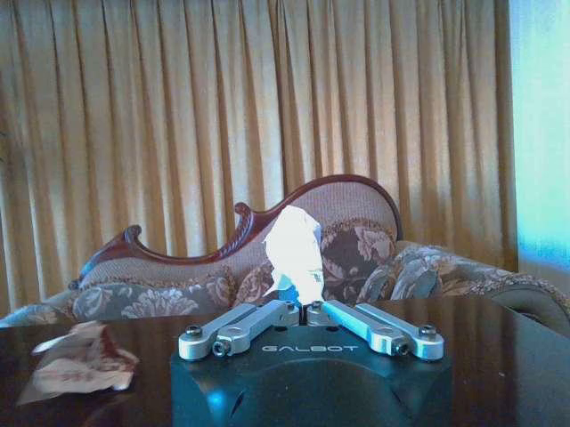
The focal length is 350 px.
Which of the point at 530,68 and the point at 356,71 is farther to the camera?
the point at 356,71

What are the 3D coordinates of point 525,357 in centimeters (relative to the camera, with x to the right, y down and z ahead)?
(27.8, 16.2, 39.2)

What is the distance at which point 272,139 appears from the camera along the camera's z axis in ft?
7.443

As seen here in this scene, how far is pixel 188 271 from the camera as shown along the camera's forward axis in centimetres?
170.9

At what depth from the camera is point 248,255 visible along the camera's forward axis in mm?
1754

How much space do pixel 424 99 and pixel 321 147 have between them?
777 mm

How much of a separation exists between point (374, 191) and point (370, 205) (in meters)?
0.088

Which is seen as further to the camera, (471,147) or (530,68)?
(471,147)

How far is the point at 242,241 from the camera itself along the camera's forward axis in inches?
70.77

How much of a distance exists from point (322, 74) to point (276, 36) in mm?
390

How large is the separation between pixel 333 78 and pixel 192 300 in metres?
1.689

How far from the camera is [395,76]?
233.1 cm

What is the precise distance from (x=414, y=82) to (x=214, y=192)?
153.8cm

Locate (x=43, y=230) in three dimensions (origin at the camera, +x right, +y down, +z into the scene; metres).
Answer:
(-1.582, 0.105, 2.292)

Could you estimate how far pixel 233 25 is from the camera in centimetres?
225.2

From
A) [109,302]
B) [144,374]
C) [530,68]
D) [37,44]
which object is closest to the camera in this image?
[144,374]

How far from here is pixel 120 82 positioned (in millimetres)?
2257

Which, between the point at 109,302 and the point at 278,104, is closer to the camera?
the point at 109,302

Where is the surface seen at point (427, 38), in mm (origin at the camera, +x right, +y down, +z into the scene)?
(984, -1192, 2326)

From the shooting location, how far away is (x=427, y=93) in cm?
235.4

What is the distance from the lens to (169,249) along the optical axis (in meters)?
2.325

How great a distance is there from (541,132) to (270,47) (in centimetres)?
161.2

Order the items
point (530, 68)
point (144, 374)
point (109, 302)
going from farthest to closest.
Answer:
point (530, 68)
point (109, 302)
point (144, 374)
